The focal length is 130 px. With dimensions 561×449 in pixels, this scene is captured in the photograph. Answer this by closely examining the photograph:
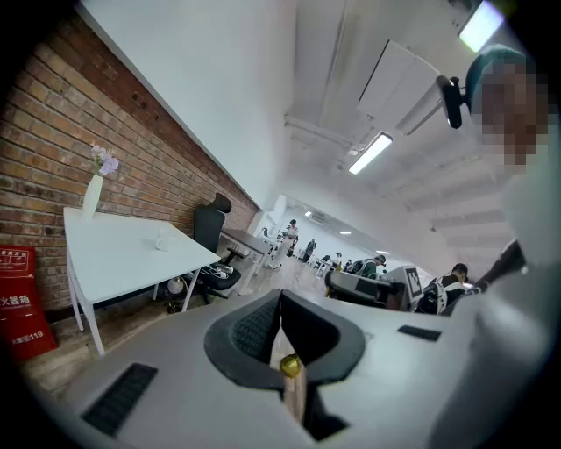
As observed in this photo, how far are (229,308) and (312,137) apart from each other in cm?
314.2

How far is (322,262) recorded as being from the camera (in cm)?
509.9

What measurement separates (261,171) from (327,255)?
4265 mm

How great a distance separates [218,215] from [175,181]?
69.3 cm

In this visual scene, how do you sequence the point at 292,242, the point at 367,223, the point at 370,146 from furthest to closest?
the point at 292,242
the point at 367,223
the point at 370,146

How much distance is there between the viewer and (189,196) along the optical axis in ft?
3.700

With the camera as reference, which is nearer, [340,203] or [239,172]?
[239,172]

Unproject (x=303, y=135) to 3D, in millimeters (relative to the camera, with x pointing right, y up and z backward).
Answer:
(497, 1927, -2526)

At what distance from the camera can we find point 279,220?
530.7 cm

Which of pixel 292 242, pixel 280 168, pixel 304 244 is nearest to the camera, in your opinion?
pixel 280 168

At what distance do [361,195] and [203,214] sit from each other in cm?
400.4

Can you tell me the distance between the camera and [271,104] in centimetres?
132.5

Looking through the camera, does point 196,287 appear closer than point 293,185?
Yes

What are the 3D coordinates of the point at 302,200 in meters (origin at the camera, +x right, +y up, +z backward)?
(0.634, 0.695, -3.719)

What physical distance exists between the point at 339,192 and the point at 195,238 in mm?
3688

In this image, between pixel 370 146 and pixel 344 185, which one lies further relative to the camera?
pixel 344 185

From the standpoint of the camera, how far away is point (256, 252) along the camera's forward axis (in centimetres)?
191.6

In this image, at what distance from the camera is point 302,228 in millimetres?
5248

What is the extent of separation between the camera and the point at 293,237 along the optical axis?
458.7cm

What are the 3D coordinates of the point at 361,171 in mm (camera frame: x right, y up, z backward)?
(2087, 1376, -2981)

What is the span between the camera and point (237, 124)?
103.1 centimetres

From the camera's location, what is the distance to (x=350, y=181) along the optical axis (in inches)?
140.34

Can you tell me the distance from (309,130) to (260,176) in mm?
1185
